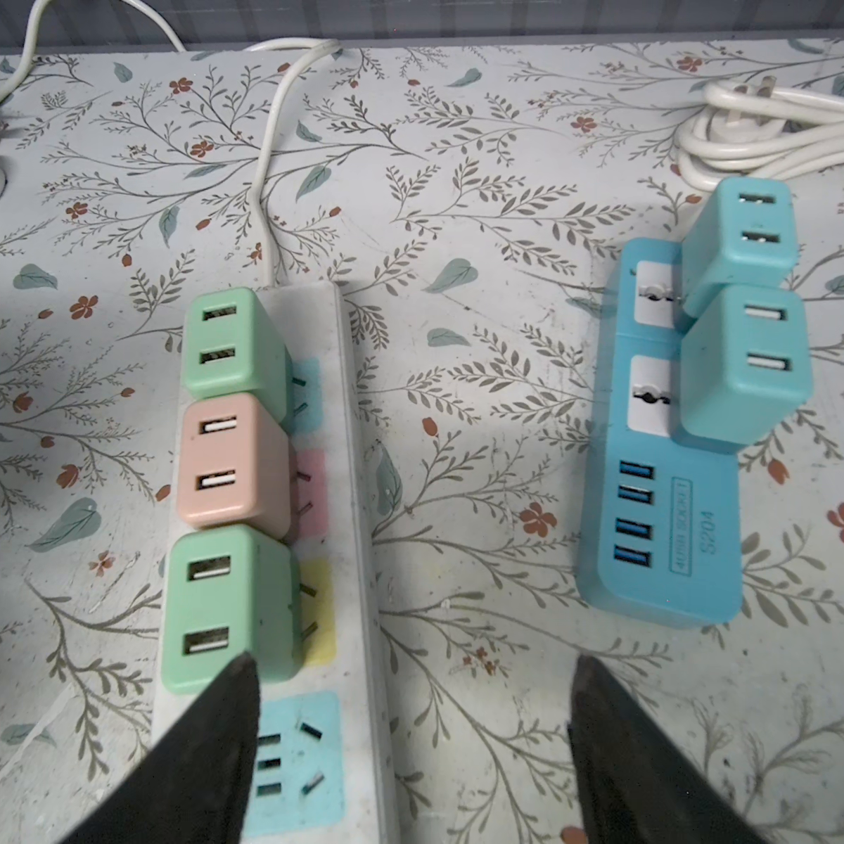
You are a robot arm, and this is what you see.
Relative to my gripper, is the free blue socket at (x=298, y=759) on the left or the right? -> left
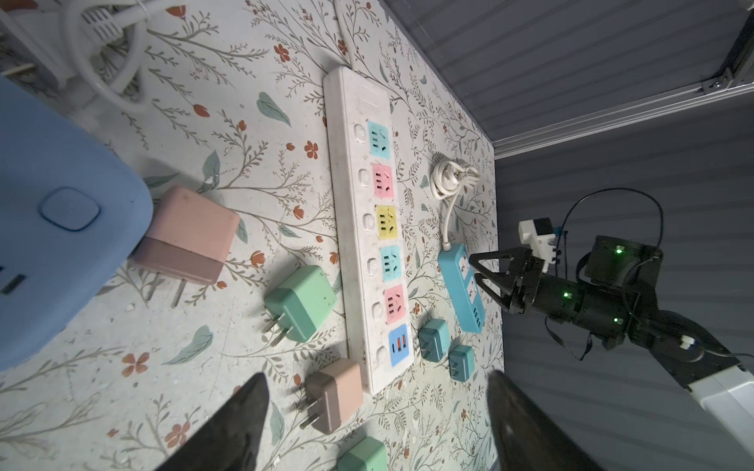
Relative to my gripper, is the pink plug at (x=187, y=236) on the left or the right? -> left
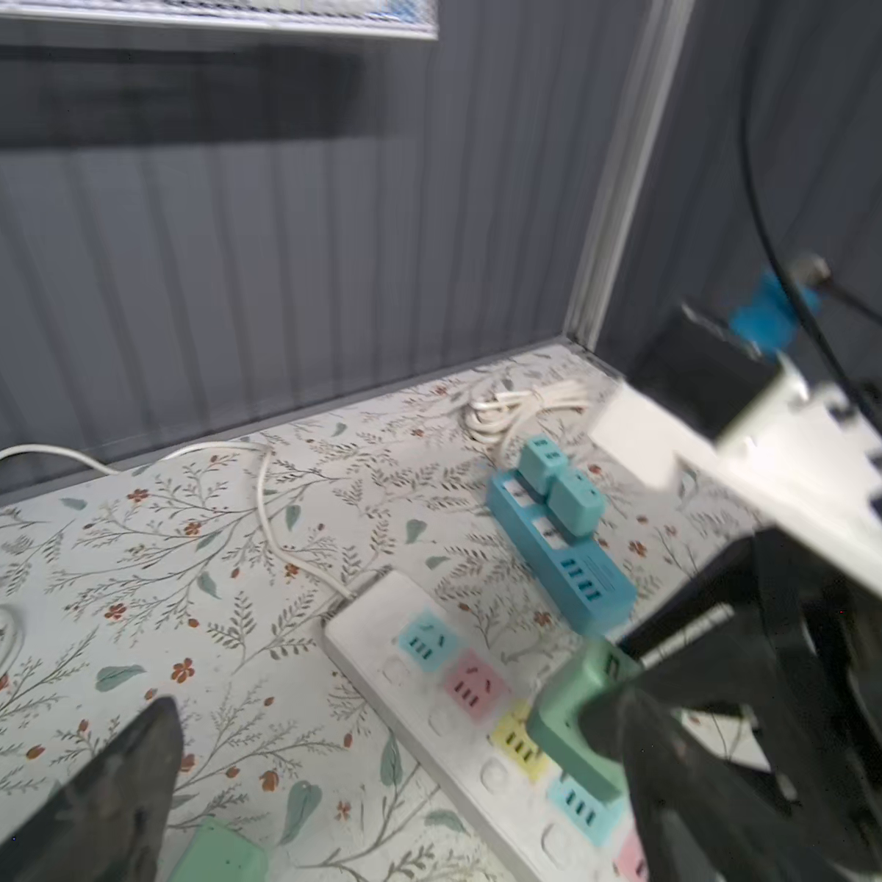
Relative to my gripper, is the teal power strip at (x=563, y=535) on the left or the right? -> right
